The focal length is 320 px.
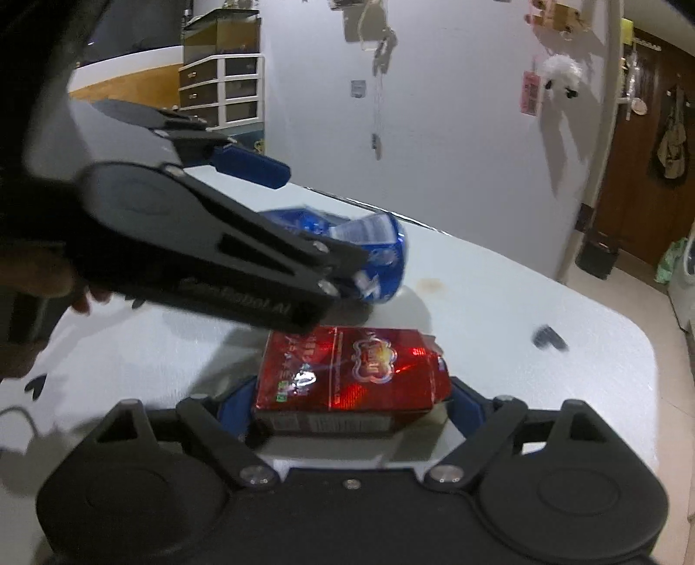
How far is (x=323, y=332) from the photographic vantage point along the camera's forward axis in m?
0.131

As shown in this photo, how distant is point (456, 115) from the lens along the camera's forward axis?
0.681 metres

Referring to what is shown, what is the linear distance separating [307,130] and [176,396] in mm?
1081

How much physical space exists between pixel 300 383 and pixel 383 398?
0.031 m

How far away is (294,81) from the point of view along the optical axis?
93.1cm

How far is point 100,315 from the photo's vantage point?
0.656ft

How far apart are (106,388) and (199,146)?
153 millimetres

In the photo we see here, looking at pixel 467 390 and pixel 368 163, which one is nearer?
pixel 467 390

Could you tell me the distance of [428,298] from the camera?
22.6cm

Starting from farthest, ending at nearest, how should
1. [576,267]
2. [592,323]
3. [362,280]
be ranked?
[576,267] → [592,323] → [362,280]

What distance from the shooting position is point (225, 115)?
972 millimetres

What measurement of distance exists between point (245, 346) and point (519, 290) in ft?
0.681

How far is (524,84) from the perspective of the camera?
0.498 m

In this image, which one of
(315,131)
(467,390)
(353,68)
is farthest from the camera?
(315,131)

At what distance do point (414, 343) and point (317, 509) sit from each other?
8.7cm

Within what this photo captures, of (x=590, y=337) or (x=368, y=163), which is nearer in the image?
(x=590, y=337)

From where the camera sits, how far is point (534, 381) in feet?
0.547

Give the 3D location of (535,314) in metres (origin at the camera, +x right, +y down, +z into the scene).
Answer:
(0.134, 0.010, 0.214)

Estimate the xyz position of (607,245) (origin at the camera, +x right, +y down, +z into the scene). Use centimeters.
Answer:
(165.9, -36.9, 162.8)

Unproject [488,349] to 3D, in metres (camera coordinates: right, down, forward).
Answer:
(0.083, 0.029, 0.188)

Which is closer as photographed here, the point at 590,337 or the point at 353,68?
the point at 590,337

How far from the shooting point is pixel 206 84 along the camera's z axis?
35.23 inches

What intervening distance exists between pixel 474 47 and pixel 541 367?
76.0cm
